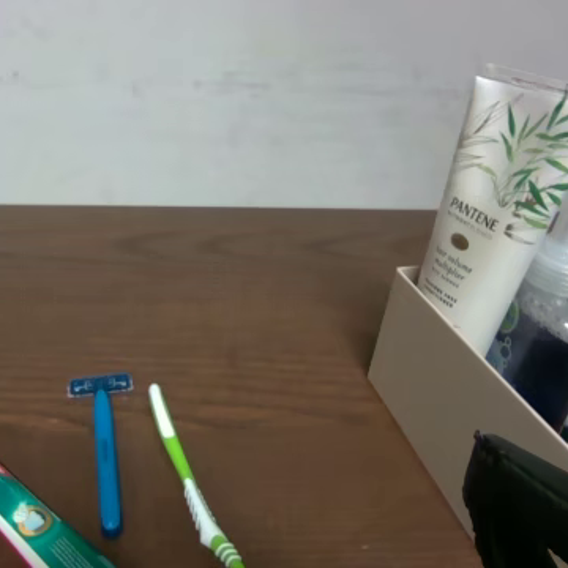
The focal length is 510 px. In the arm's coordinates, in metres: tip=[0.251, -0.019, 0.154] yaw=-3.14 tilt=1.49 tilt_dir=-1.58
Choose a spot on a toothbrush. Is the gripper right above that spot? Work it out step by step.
Toothbrush: at (213, 538)
Where the gripper would land: below the picture
Offset right in the picture ≈ 0.012 m
Offset up in the picture ≈ 0.085 m
Picture right, in the arm's axes = (cos(yaw), sin(yaw)) = (cos(-3.14), sin(-3.14)) = (-1.000, -0.002)
Picture up, in the arm's axes = (-sin(yaw), cos(yaw)) = (0.002, -1.000)
Move = offset right · picture right + offset up · picture up = 0.012 · (-1.000, -0.002) + 0.085 · (0.002, -1.000) = (-0.012, -0.085) m
New position = tip + move = (0.251, -0.019) + (-0.012, -0.085) = (0.239, -0.104) m
Distance to move = √((-0.012)² + (-0.085)²) = 0.086 m
Lined up (within 0.02 m)? 0.086 ≥ 0.02, so no
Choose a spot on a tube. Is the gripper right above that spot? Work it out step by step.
Tube: at (535, 115)
Where the gripper would land: below the picture
Offset right in the picture ≈ 0.147 m
Offset up in the picture ≈ 0.178 m
Picture right, in the arm's axes = (cos(yaw), sin(yaw)) = (cos(-3.14), sin(-3.14)) = (-1.000, -0.002)
Picture up, in the arm's axes = (-sin(yaw), cos(yaw)) = (0.002, -1.000)
Move = offset right · picture right + offset up · picture up = 0.147 · (-1.000, -0.002) + 0.178 · (0.002, -1.000) = (-0.147, -0.178) m
New position = tip + move = (0.251, -0.019) + (-0.147, -0.178) = (0.104, -0.197) m
Distance to move = √((-0.147)² + (-0.178)²) = 0.231 m
Lined up (within 0.02 m)? 0.231 ≥ 0.02, so no
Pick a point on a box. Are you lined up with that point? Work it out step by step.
Box: at (448, 396)
Where the gripper would land: below the picture
Offset right in the picture ≈ 0.136 m
Offset up in the picture ≈ 0.142 m
Picture right, in the arm's axes = (cos(yaw), sin(yaw)) = (cos(-3.14), sin(-3.14)) = (-1.000, -0.002)
Picture up, in the arm's axes = (-sin(yaw), cos(yaw)) = (0.002, -1.000)
Move = offset right · picture right + offset up · picture up = 0.136 · (-1.000, -0.002) + 0.142 · (0.002, -1.000) = (-0.136, -0.142) m
New position = tip + move = (0.251, -0.019) + (-0.136, -0.142) = (0.115, -0.161) m
Distance to move = √((-0.136)² + (-0.142)²) = 0.197 m
Lined up (within 0.02 m)? 0.197 ≥ 0.02, so no
